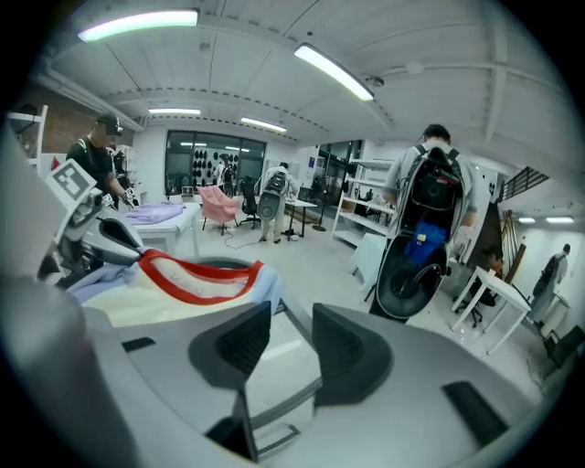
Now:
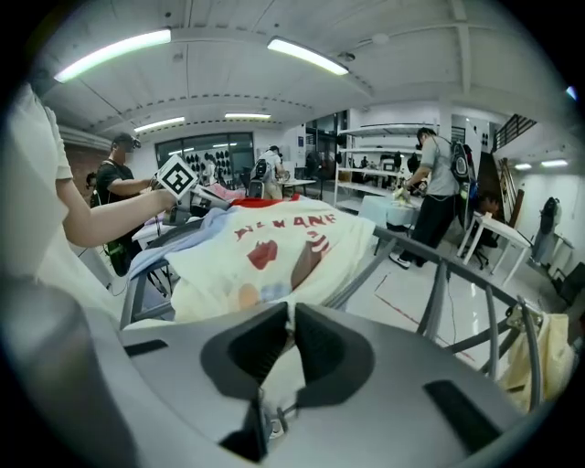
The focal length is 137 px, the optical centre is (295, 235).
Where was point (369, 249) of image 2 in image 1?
[360, 293]
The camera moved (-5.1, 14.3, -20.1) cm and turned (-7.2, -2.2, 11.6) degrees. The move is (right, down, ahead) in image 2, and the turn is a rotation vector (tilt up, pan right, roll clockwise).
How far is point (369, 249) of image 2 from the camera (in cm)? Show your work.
In image 1: (360, 293)
Lens distortion: too large to triangulate
Depth by eye ~ 179.0 cm
